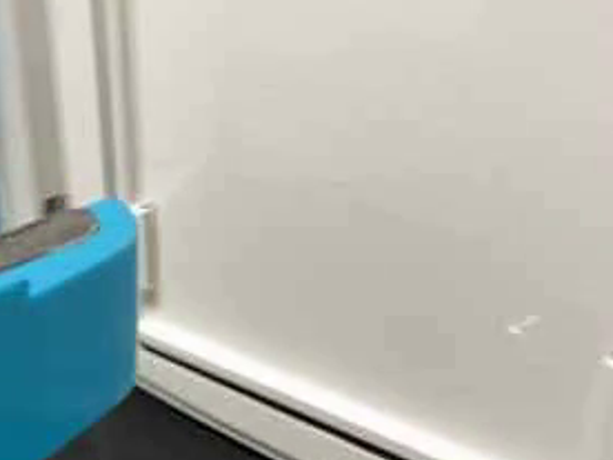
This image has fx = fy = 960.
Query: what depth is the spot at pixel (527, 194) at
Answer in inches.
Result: 10.5
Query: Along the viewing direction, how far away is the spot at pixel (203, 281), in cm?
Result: 35.6
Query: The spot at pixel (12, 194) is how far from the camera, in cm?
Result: 44.3
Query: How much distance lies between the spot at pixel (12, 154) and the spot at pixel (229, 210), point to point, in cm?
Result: 13.8
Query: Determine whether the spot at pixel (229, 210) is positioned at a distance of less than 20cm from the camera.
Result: No
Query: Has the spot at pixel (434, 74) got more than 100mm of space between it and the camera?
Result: Yes
